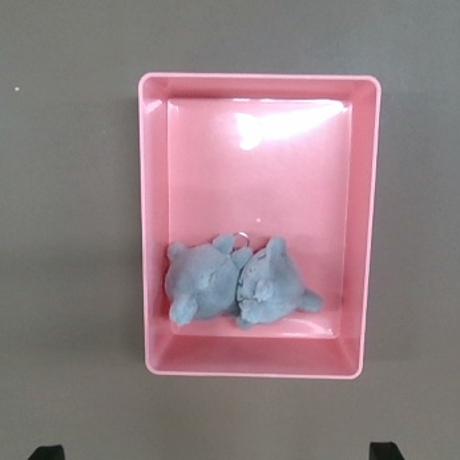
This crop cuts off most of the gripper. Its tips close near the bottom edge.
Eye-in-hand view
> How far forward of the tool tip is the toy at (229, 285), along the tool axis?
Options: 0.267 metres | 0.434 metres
0.434 metres
